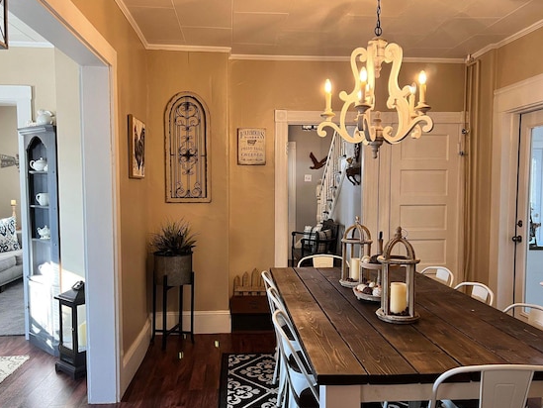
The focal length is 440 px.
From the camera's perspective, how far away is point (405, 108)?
8.29ft

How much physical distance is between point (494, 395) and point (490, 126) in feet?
10.6

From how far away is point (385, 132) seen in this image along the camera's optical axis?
260 cm

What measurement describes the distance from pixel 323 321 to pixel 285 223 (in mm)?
2348

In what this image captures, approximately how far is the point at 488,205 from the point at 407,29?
1746 millimetres

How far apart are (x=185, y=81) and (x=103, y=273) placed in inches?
80.4

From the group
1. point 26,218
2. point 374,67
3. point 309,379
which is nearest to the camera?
point 309,379

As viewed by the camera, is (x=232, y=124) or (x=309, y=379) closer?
(x=309, y=379)

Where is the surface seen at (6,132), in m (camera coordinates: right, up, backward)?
(-4.15, 1.12, -6.87)

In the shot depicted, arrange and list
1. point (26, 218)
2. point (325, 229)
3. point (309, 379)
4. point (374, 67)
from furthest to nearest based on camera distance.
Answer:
1. point (325, 229)
2. point (26, 218)
3. point (374, 67)
4. point (309, 379)

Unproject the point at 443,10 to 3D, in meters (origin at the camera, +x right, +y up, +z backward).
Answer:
(1.23, 1.38, -3.15)

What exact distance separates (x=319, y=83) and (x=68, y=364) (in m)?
3.25

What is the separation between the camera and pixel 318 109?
14.1ft

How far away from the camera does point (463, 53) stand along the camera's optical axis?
416 centimetres

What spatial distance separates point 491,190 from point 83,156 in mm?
3402

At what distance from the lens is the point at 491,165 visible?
3.98 metres

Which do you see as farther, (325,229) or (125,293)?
(325,229)

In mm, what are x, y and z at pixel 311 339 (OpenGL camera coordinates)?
(162, -554, -1777)

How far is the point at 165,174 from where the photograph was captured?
160 inches

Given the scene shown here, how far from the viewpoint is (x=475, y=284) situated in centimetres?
255

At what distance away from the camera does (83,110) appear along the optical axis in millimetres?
2693

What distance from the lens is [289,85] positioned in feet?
14.0

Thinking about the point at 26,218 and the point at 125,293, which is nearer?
the point at 125,293
